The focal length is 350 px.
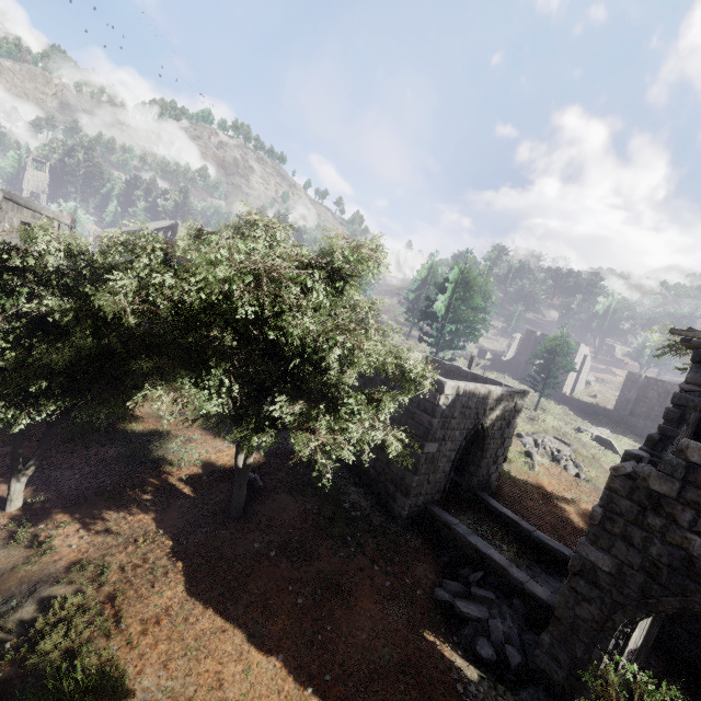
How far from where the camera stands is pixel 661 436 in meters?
9.31

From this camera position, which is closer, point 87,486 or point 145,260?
point 145,260

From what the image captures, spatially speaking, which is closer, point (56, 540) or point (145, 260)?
point (145, 260)

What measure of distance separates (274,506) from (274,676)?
14.7ft

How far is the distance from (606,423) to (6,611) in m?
43.0

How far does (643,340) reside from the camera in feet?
185

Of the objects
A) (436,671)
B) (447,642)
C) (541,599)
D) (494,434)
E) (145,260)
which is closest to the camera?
(145,260)

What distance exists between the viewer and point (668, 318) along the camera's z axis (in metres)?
65.4

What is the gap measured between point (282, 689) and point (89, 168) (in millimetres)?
95107

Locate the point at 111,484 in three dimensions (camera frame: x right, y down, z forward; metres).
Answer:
(-7.30, 4.09, 10.69)

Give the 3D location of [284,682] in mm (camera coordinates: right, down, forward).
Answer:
(-1247, 6257, 6598)

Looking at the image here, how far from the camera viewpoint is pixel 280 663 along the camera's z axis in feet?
22.6

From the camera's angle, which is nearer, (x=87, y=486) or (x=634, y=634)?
(x=634, y=634)

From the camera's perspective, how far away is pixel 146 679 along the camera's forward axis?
6.08m

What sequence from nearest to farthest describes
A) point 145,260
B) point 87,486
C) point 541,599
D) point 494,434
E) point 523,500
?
point 145,260, point 541,599, point 87,486, point 494,434, point 523,500

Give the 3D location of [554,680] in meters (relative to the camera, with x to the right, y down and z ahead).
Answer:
(4.65, 7.52, 7.98)

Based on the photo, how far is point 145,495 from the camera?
10.5 meters

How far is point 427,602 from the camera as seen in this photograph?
946 cm

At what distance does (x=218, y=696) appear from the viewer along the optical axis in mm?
6059

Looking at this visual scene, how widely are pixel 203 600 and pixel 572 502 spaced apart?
1741 cm

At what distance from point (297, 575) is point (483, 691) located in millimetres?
4750

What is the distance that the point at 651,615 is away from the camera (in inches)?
277

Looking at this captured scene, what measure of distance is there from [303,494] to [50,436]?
295 inches
